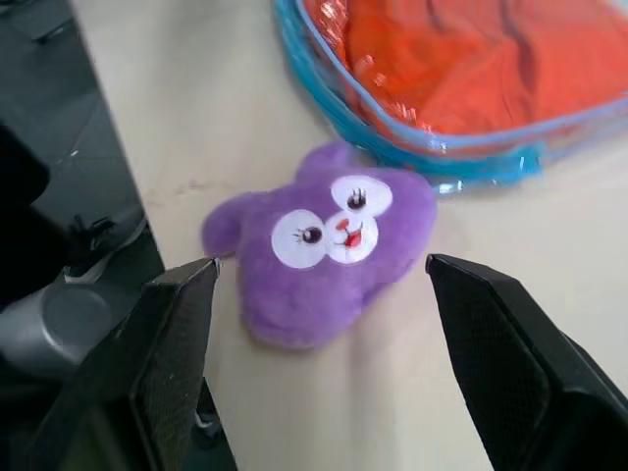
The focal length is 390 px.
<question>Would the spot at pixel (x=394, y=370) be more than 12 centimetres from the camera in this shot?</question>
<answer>yep</answer>
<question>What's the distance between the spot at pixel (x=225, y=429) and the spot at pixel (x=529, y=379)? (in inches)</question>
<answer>approx 5.3 inches</answer>
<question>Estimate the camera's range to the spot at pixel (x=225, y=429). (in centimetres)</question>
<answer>Estimated at 16.1 centimetres.</answer>
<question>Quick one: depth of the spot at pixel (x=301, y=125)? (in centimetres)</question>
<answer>It's roughly 23.4 centimetres from the lens.</answer>
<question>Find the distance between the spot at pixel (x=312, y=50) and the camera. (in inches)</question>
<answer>8.5 inches from the camera.</answer>
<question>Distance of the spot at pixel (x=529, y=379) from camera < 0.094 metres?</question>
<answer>yep</answer>
